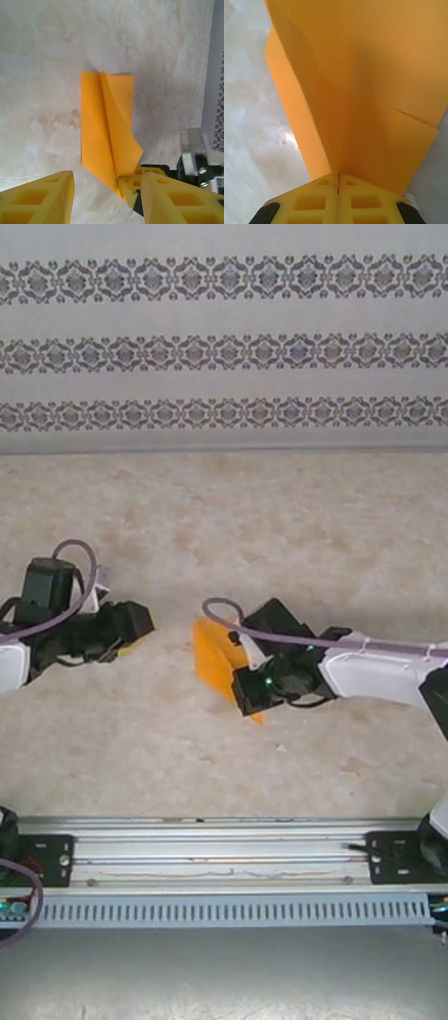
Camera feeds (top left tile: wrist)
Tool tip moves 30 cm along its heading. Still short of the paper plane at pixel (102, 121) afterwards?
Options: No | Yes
No
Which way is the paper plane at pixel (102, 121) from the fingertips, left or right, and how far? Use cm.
left: 0.6 cm
